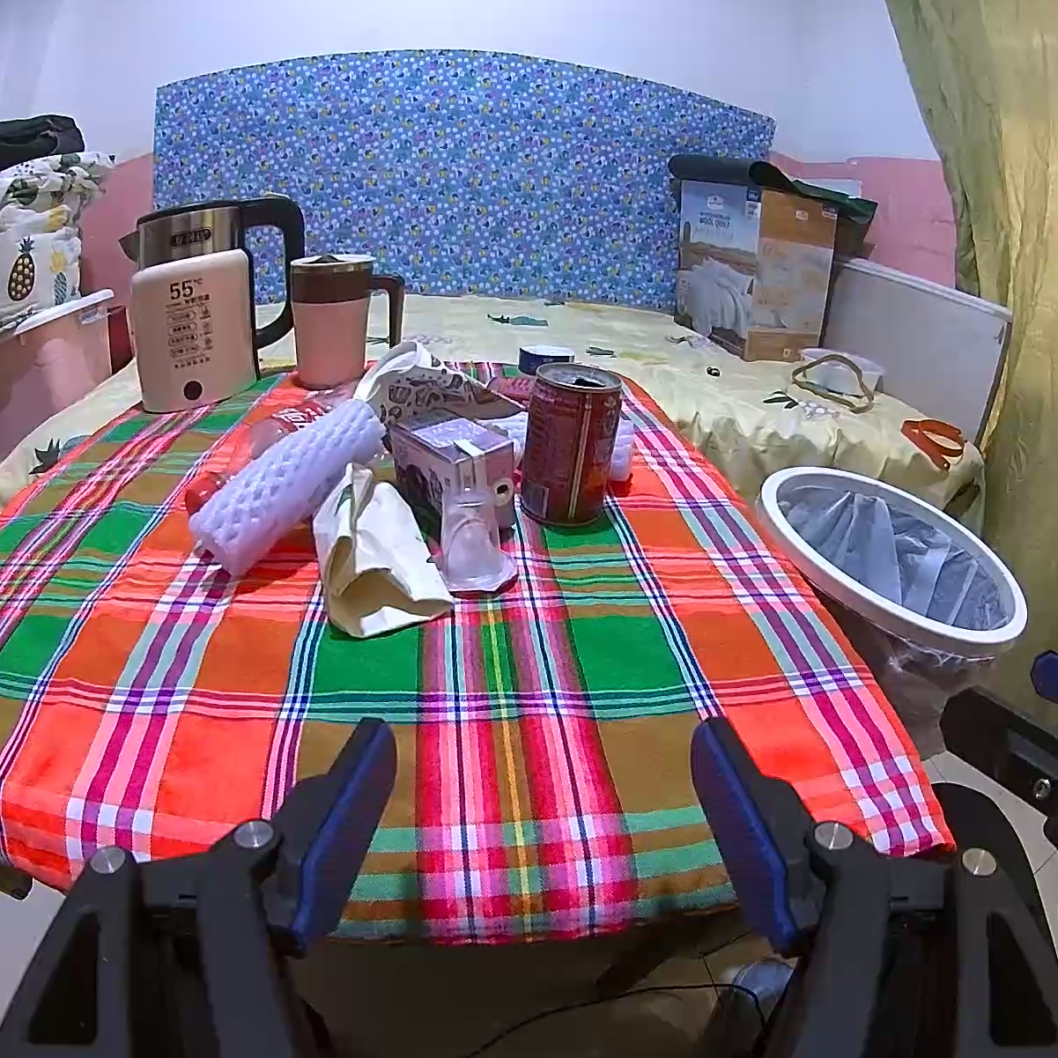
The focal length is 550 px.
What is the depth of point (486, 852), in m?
0.150
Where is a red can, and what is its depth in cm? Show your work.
Position in the image: (572, 445)
Edge pixels: (526, 438), (611, 454)
Size in the image = √((611 − 526)² + (454 − 438)²) = 86 px
Real size ≈ 4.7 cm
Distance = focal length × real size / size in the image = 550 × 4.7 / 86 = 30.1 cm
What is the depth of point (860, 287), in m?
1.176
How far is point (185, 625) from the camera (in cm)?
21.0
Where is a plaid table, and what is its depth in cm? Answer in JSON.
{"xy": [197, 683], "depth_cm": 18.5}
